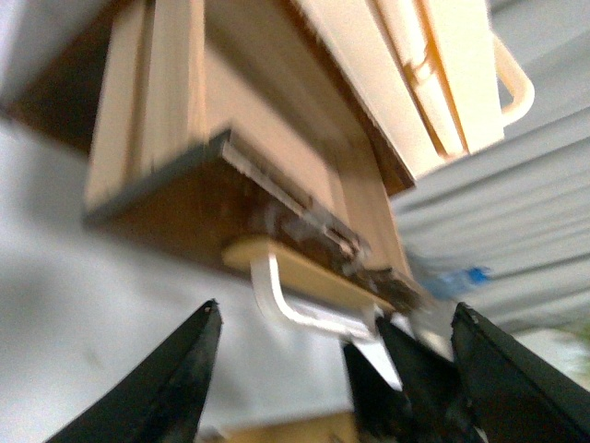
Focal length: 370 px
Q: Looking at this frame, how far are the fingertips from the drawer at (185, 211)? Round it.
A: About 7 cm.
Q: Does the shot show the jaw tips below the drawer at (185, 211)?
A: Yes.
